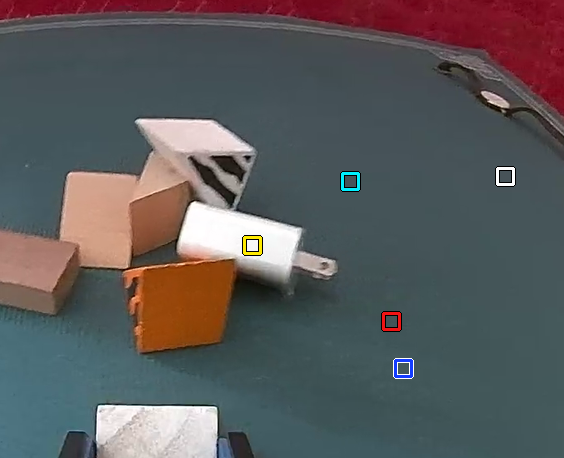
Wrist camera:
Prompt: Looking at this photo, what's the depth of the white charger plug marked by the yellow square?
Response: about 7.2 inches

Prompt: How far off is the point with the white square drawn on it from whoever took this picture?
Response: about 13.6 inches

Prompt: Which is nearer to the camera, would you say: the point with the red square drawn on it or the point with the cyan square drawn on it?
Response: the point with the red square drawn on it

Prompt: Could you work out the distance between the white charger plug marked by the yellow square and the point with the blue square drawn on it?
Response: about 2.9 inches

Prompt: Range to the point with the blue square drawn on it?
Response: about 7.6 inches

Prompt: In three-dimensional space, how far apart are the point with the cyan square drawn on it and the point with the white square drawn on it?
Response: about 5.3 inches

